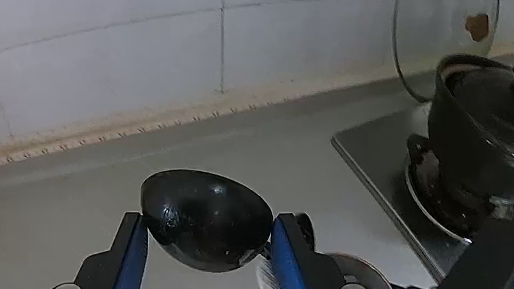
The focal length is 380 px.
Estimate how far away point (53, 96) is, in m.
0.440
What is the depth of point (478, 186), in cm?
33.5
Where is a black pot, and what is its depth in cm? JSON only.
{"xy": [502, 133], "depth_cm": 29.4}
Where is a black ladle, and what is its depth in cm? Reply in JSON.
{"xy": [205, 218], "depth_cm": 11.3}
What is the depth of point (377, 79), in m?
0.593
